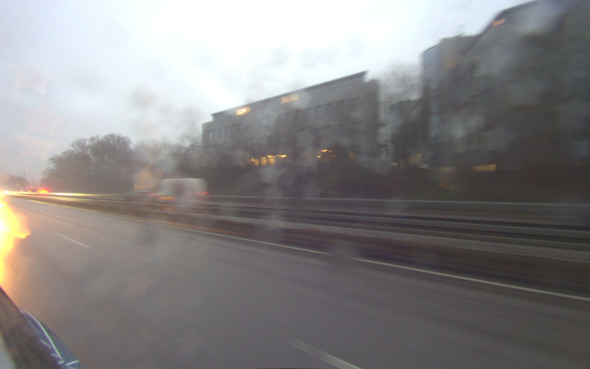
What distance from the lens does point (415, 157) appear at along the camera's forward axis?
2927cm

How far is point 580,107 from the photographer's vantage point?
749 inches

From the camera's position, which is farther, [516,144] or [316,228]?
[516,144]

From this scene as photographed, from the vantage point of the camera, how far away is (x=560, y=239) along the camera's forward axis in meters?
5.11

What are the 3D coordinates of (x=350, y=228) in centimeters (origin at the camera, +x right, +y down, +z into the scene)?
(156, 115, 794)

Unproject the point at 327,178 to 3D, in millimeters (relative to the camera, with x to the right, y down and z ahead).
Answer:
(3962, -544, 32872)

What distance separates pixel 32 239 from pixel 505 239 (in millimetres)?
12209

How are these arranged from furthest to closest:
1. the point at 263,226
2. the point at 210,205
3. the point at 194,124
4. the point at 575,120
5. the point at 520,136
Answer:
the point at 194,124 > the point at 520,136 > the point at 575,120 > the point at 210,205 > the point at 263,226

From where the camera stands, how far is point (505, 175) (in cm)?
2163

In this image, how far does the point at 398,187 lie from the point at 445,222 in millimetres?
23876

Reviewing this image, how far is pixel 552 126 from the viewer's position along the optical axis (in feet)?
69.6

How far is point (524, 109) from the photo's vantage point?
65.8 feet

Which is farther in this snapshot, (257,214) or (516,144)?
(516,144)

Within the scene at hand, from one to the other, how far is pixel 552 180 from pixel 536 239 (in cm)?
2133

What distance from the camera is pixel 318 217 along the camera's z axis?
863cm

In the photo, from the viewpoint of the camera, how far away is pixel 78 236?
32.7 feet

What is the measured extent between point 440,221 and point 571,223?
211 cm

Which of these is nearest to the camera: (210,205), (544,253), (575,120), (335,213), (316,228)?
(544,253)

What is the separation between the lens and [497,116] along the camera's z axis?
925 inches

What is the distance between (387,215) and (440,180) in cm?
1939

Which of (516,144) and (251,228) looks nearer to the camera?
(251,228)

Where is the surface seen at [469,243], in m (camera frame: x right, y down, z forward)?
(3.67, 1.19, 6.29)

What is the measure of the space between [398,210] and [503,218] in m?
2.06
